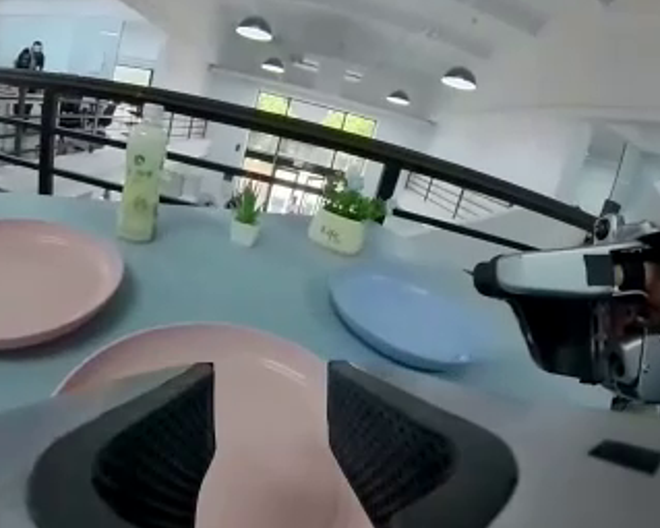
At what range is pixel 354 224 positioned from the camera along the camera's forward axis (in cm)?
65.5

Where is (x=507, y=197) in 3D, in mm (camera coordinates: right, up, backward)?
(690, 233, -1142)

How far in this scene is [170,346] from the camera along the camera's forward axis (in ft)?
0.84

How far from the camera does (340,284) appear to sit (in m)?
0.49

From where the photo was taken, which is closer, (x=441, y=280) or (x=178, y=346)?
(x=178, y=346)

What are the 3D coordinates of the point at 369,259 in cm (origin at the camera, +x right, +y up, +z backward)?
(8.6, 0.8, -69.0)

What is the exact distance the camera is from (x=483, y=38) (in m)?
3.75

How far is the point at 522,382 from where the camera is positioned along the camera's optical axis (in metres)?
0.42

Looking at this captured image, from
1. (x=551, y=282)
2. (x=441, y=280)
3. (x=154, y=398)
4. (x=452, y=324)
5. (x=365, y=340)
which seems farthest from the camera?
(x=441, y=280)

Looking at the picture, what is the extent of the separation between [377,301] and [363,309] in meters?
0.04

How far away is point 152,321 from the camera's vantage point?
302mm

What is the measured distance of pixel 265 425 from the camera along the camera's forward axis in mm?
238

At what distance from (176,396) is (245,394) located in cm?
18.9

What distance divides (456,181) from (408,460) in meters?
1.16

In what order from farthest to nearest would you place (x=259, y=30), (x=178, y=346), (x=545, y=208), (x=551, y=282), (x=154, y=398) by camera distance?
(x=259, y=30) → (x=545, y=208) → (x=178, y=346) → (x=551, y=282) → (x=154, y=398)

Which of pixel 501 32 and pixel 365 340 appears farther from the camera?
pixel 501 32

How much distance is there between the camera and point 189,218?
57.7cm

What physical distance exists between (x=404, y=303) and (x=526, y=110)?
4.94m

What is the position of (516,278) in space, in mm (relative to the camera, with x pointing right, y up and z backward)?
(120, -12, -195)

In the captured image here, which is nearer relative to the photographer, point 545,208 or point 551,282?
point 551,282

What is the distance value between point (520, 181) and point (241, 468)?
16.069 feet

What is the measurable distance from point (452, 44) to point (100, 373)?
5575 mm

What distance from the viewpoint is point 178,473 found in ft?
0.28
